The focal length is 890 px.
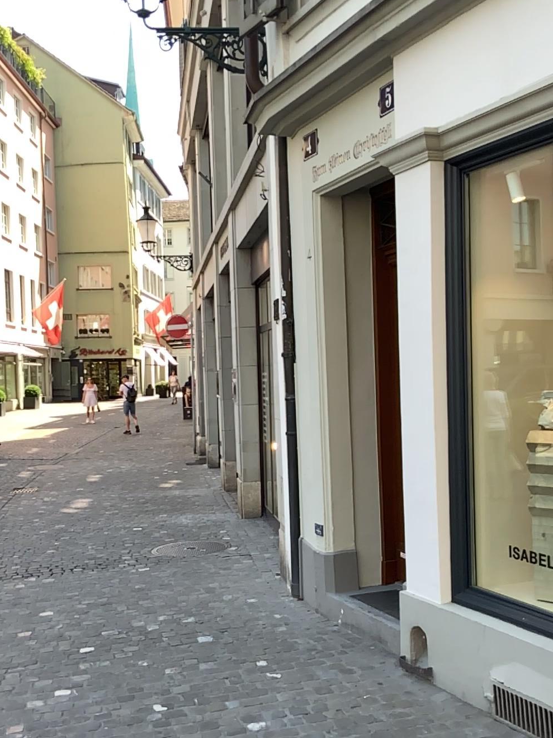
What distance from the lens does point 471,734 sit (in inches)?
149

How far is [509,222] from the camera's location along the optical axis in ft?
14.7

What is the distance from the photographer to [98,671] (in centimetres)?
484

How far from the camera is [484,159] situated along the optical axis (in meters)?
4.43

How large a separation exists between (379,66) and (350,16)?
29 cm

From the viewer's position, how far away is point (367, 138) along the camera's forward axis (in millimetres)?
4958

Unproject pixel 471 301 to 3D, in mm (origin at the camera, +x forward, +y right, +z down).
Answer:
(4493, 975, -332)

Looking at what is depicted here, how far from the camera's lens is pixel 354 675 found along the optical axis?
4.55 meters

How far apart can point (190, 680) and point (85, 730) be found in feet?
2.40

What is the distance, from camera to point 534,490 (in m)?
4.23

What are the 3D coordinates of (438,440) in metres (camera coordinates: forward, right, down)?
(4.51, 0.82, 0.36)

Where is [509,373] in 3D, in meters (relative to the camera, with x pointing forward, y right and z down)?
(4.36, 1.13, 0.02)

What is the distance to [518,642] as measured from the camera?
3850 mm

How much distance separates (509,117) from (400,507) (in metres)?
2.10

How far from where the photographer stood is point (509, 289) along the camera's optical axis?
4.42 meters
